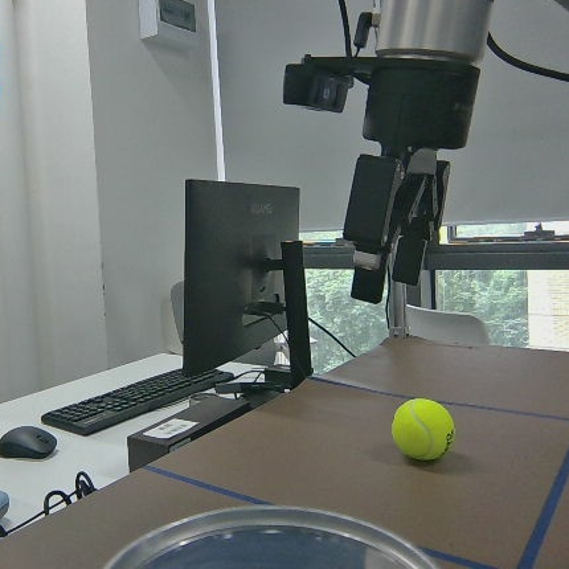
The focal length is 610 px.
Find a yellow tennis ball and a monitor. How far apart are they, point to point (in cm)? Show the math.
Yellow tennis ball: at (422, 424), depth ≈ 67.5 cm
Monitor: at (244, 254), depth ≈ 111.6 cm
Gap in the image plane ≈ 24.9 cm
Depth gap = 111.6 - 67.5 = 44.1 cm
Straight-line distance = √(gap in the image plane² + depth gap²) = √(24.9² + 44.1²) = 50.6 cm
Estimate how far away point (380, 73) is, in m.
0.430
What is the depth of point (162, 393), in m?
1.298
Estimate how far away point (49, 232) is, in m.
2.454
